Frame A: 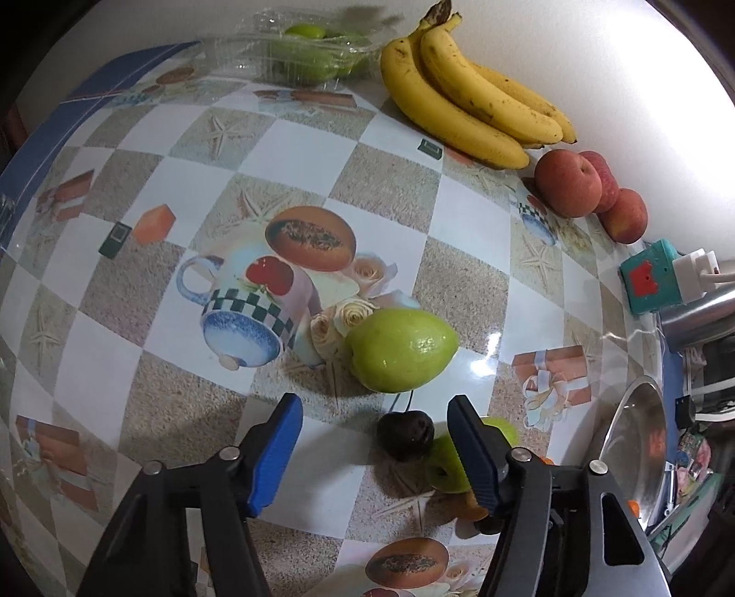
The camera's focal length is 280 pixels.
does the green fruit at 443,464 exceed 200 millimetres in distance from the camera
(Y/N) N
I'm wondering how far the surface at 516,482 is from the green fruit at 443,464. 53 millimetres
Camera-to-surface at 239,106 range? 162 millimetres
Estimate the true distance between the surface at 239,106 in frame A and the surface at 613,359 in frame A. 414 millimetres
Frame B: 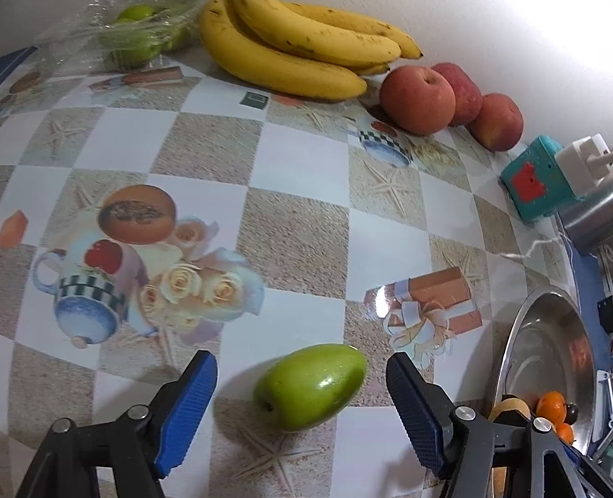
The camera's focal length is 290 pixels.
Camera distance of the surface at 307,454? 124 millimetres
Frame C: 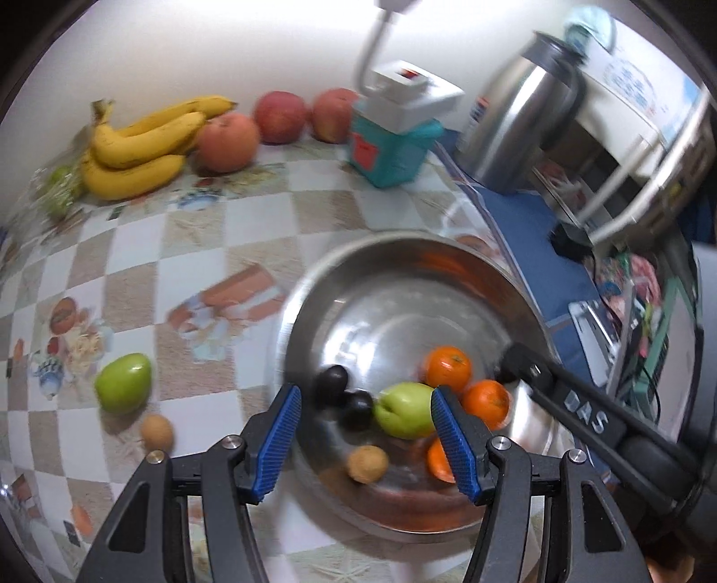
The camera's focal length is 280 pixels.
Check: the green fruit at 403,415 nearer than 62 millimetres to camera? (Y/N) N
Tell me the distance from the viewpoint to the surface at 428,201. 297 millimetres
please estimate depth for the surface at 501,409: 172 millimetres
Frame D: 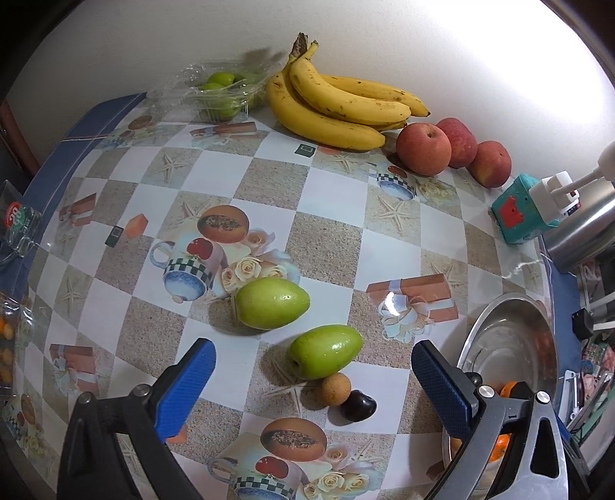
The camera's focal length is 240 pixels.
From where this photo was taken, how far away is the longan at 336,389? 154 millimetres
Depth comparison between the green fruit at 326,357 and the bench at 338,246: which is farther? the bench
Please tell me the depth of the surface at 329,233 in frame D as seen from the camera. 219 millimetres
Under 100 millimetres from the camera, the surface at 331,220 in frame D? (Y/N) N
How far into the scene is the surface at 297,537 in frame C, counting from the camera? 138 millimetres
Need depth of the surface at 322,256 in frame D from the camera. 212 millimetres
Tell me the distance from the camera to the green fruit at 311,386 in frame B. 108 millimetres
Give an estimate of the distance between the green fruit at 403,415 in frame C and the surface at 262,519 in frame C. 121 millimetres
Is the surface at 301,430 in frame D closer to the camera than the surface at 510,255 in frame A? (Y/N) Y
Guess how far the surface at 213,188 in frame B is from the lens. 170 millimetres
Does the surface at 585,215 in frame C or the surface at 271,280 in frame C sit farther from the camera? the surface at 585,215 in frame C
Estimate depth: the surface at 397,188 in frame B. 213 millimetres
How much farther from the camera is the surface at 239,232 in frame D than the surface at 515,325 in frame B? 53 millimetres
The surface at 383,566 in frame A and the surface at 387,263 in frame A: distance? 179 millimetres
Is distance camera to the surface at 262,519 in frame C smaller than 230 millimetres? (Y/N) Y
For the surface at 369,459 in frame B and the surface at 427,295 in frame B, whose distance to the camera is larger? the surface at 427,295 in frame B
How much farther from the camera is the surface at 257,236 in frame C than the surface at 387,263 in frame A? 65 millimetres
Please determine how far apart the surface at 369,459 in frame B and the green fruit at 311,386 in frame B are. 76 millimetres
